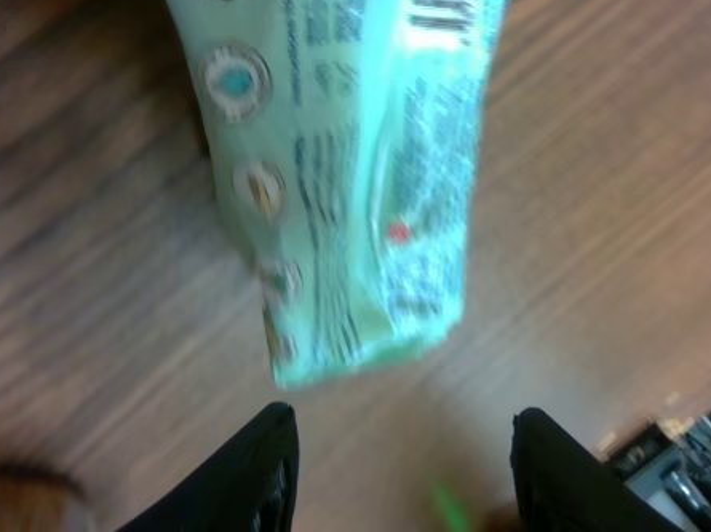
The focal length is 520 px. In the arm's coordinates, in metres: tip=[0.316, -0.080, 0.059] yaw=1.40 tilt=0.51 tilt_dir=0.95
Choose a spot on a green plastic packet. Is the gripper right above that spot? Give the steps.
Green plastic packet: at (339, 45)
Where the gripper would land: (342, 311)
Gap right in the picture ≈ 0.006 m
Gap up in the picture ≈ 0.057 m
Picture right, in the arm's axes = (cos(yaw), sin(yaw)) = (cos(1.40), sin(1.40)) = (0.170, 0.985)
Picture up, in the arm's axes = (-sin(yaw), cos(yaw)) = (-0.985, 0.170)
Move = gap right × picture right + gap up × picture up = 0.006 × (0.170, 0.985) + 0.057 × (-0.985, 0.170) = (-0.055, 0.016) m
New position = tip + move = (0.316, -0.080) + (-0.055, 0.016) = (0.261, -0.064) m
Distance to move = √((-0.055)² + 0.016²) = 0.057 m
Lined up (within 0.02 m)? 0.057 ≥ 0.02, so no
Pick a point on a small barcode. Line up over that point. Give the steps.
Small barcode: at (441, 13)
Where the gripper would land: (342, 311)
Gap right in the picture ≈ 0.029 m
Gap up in the picture ≈ 0.060 m
Picture right, in the arm's axes = (cos(yaw), sin(yaw)) = (cos(1.40), sin(1.40)) = (0.170, 0.985)
Picture up, in the arm's axes = (-sin(yaw), cos(yaw)) = (-0.985, 0.170)
Move = gap right × picture right + gap up × picture up = 0.029 × (0.170, 0.985) + 0.060 × (-0.985, 0.170) = (-0.054, 0.039) m
New position = tip + move = (0.316, -0.080) + (-0.054, 0.039) = (0.262, -0.041) m
Distance to move = √((-0.054)² + 0.039²) = 0.067 m
Lined up already (within 0.02 m)? 0.067 ≥ 0.02, so no
